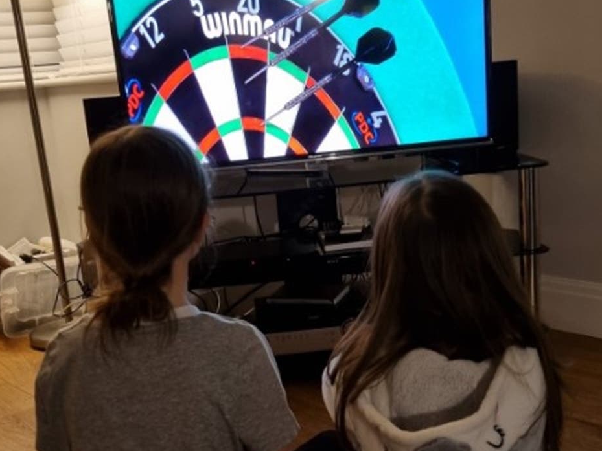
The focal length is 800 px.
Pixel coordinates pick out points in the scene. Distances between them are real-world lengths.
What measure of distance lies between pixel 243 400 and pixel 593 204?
1858 millimetres

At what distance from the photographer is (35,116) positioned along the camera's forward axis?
8.33 ft

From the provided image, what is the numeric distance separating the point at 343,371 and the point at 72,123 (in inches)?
101

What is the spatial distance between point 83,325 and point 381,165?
5.64ft

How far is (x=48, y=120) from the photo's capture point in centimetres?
346

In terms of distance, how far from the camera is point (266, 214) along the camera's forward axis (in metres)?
2.92

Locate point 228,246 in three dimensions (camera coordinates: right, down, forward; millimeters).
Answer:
(-233, 69, 2578)

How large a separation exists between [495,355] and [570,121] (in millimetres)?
1680

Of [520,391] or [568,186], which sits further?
[568,186]

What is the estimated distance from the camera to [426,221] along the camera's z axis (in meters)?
1.08

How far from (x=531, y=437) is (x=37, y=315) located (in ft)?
7.92

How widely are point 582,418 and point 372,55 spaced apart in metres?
1.13

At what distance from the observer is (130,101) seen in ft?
7.63

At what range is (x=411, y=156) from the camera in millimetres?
2657

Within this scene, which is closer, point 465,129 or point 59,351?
point 59,351

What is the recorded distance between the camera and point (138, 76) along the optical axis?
7.57 feet

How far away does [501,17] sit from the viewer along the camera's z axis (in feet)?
8.65

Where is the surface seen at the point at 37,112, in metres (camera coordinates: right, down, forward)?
(-0.84, -0.36, 2.56)

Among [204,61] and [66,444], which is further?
[204,61]

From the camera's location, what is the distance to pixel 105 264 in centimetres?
99

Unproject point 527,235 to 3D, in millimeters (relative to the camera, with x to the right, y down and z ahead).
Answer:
(669, 29, 2367)
